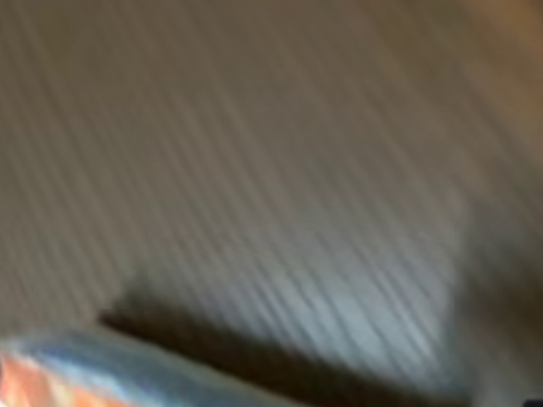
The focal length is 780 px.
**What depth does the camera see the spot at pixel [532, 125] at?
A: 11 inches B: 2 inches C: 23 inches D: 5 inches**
D: 5 inches

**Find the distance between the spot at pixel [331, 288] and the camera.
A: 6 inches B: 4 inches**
A: 6 inches

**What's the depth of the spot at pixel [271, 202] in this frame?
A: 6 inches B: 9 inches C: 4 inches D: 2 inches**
A: 6 inches

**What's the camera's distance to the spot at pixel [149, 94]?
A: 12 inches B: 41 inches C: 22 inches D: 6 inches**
D: 6 inches

